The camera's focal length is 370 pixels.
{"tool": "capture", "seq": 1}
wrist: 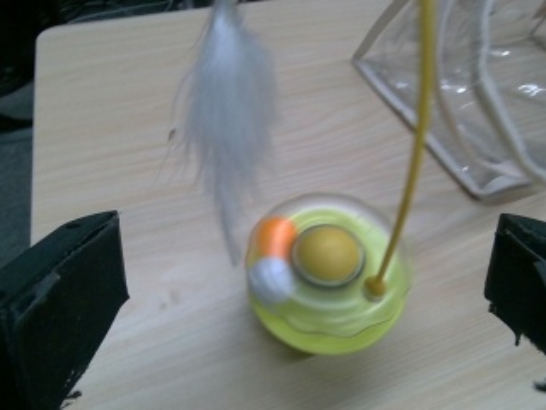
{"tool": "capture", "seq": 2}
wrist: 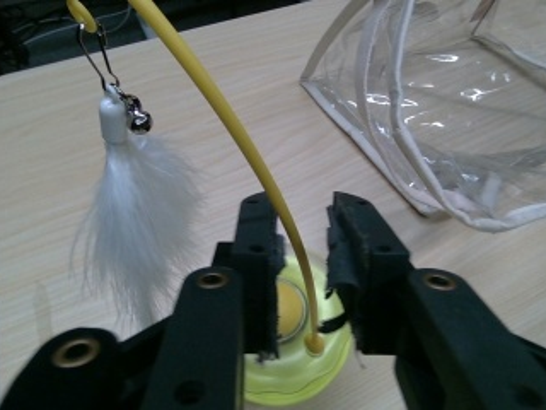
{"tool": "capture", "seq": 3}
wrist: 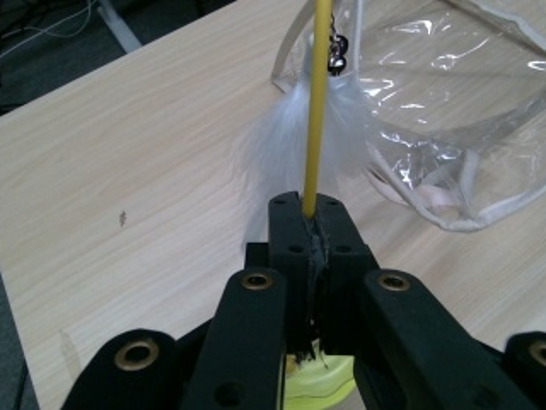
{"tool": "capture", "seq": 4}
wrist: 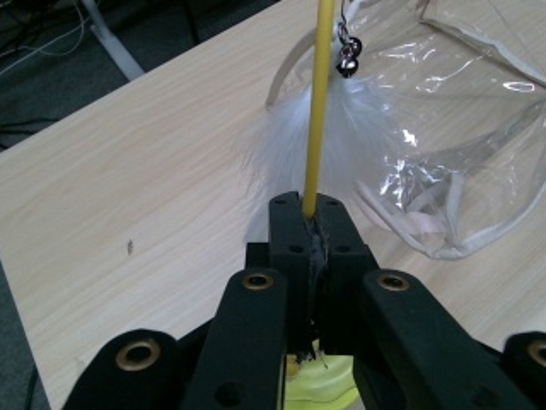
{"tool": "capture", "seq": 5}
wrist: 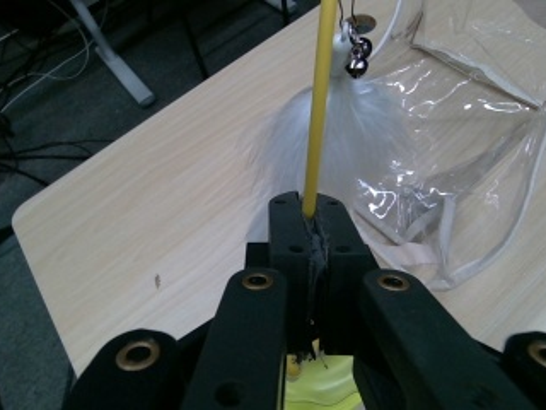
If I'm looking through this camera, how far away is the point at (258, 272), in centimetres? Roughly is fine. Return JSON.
{"value_cm": 8}
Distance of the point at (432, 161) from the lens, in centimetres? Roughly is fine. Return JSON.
{"value_cm": 41}
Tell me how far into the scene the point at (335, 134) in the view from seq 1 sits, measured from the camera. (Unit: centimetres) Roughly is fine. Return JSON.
{"value_cm": 33}
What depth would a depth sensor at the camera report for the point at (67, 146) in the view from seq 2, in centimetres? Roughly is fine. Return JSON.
{"value_cm": 35}
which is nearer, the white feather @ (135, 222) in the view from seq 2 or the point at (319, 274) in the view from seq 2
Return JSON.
{"value": "white feather @ (135, 222) in the view from seq 2"}
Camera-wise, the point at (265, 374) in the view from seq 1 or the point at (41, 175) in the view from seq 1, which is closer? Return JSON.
{"value": "point at (265, 374) in the view from seq 1"}
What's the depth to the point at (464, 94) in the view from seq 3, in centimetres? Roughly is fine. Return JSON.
{"value_cm": 37}
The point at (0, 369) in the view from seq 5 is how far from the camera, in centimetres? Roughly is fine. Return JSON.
{"value_cm": 101}
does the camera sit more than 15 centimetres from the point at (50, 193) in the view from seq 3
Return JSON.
{"value": true}
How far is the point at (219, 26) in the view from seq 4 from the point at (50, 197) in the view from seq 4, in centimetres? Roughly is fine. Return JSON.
{"value_cm": 142}
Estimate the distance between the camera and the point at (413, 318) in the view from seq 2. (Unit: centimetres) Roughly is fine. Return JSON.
{"value_cm": 7}
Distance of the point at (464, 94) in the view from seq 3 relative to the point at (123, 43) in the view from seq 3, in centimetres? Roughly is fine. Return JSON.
{"value_cm": 145}
